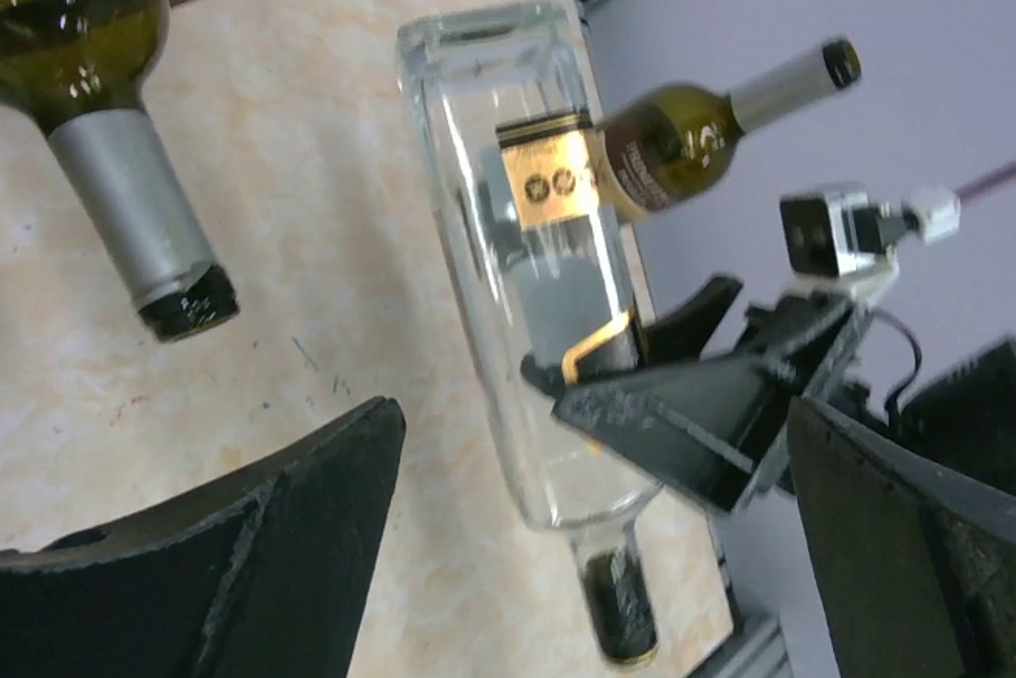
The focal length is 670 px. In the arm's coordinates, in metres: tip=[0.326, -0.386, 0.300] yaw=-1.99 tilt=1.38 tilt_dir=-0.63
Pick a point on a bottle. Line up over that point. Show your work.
Bottle: pixel (42, 19)
Where the gripper would land: (159, 517)
Offset right in the picture ≈ -0.110 m
Offset up in the picture ≈ 0.115 m
Picture right, in the arm's axes = (cos(yaw), sin(yaw)) = (cos(-1.99), sin(-1.99)) = (-0.407, -0.913)
Picture up, in the arm's axes = (-sin(yaw), cos(yaw)) = (0.913, -0.407)
Move = offset right × picture right + offset up × picture up = -0.110 × (-0.407, -0.913) + 0.115 × (0.913, -0.407) = (0.150, 0.054) m
Target = tip + move = (0.326, -0.386) + (0.150, 0.054) = (0.476, -0.332) m
Distance to move = √(0.150² + 0.054²) = 0.159 m
Already lined up (within 0.02 m)? 0.159 ≥ 0.02, so no
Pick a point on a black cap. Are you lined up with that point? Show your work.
Black cap: pixel (193, 311)
Where the gripper would land: (159, 517)
Offset right in the picture ≈ -0.050 m (measured parallel to the ground, though from here the point appears right of the landing spot)
Offset up in the picture ≈ 0.046 m
Picture right, in the arm's axes = (cos(yaw), sin(yaw)) = (cos(-1.99), sin(-1.99)) = (-0.407, -0.913)
Picture up, in the arm's axes = (-sin(yaw), cos(yaw)) = (0.913, -0.407)
Move = offset right × picture right + offset up × picture up = -0.050 × (-0.407, -0.913) + 0.046 × (0.913, -0.407) = (0.062, 0.027) m
Target = tip + move = (0.326, -0.386) + (0.062, 0.027) = (0.388, -0.359) m
Distance to move = √(0.062² + 0.027²) = 0.068 m
Lined up (within 0.02 m)? 0.068 ≥ 0.02, so no
